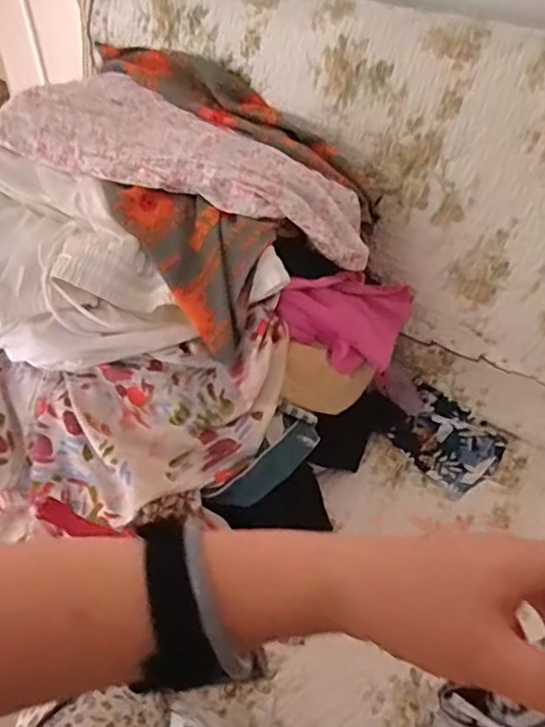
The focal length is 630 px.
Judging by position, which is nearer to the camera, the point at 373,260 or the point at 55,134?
the point at 55,134

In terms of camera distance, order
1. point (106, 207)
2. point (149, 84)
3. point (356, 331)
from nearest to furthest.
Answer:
point (106, 207) < point (356, 331) < point (149, 84)

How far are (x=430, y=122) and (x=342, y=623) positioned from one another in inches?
25.91

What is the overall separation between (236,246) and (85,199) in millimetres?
188

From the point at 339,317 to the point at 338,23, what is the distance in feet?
1.21

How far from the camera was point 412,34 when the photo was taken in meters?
0.76

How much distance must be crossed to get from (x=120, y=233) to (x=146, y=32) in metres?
0.40

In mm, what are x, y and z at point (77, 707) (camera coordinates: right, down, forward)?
(-170, 301, 547)

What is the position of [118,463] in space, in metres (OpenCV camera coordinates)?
(-0.160, 0.104, 0.650)

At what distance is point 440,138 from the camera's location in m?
0.77

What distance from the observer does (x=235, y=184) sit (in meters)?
0.72

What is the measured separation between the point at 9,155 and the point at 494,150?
22.95 inches

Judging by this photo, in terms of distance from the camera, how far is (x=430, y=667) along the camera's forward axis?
26.4 centimetres

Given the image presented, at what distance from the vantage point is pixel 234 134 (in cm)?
79.5

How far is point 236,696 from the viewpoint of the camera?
660 mm

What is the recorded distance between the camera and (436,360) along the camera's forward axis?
0.87 meters

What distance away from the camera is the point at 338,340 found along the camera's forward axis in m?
0.76

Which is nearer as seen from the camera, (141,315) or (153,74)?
(141,315)

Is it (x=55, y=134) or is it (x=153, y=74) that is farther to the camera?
(x=153, y=74)

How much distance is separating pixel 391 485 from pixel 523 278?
0.31 meters

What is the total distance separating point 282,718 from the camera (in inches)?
25.47

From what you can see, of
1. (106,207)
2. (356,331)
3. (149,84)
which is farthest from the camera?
(149,84)

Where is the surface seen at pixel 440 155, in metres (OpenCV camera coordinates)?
(0.206, -0.255, 0.773)
